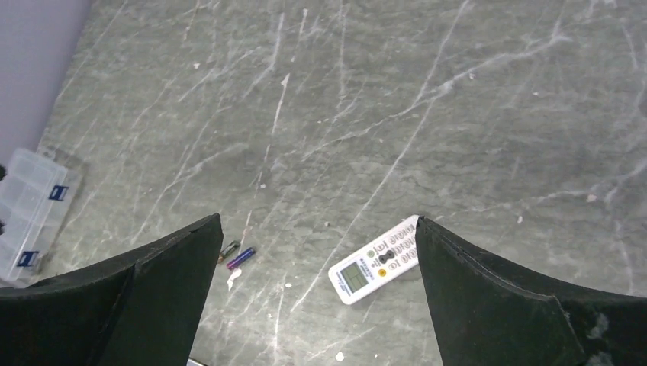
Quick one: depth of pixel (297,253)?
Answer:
Somewhere near 440 millimetres.
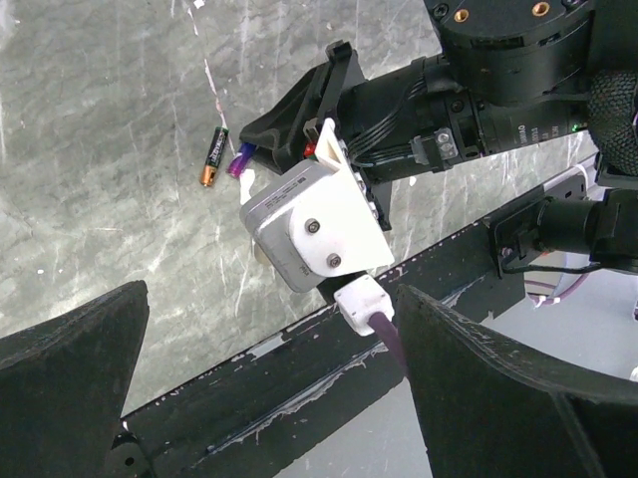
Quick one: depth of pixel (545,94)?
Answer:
Somewhere near 171 millimetres.
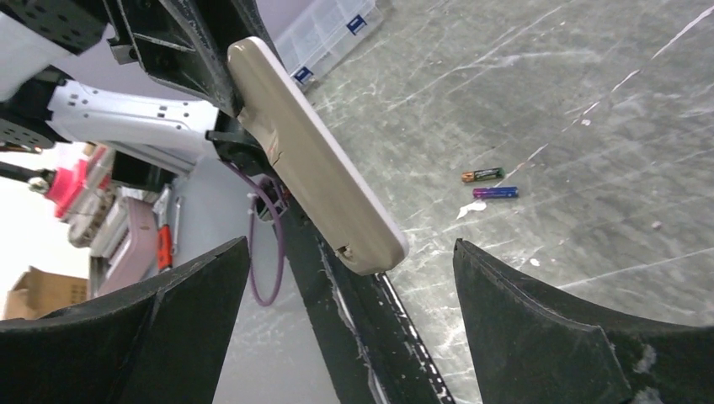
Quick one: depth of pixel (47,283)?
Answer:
Somewhere near 2208 millimetres.
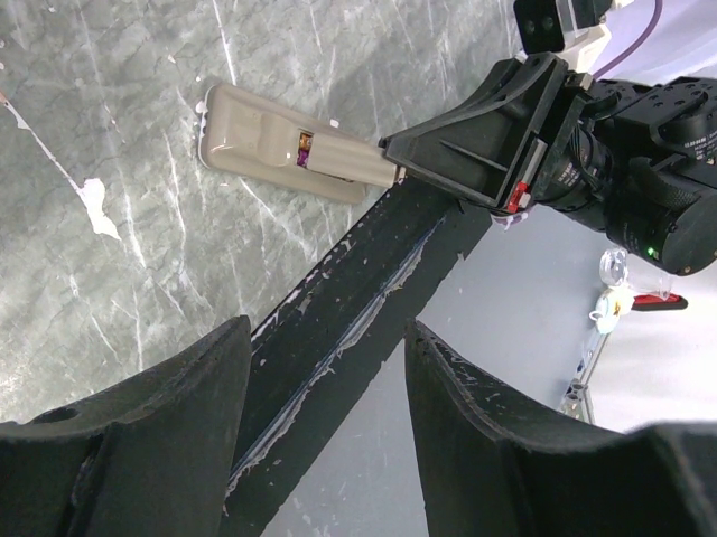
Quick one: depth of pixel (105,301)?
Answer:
Somewhere near 250 millimetres.
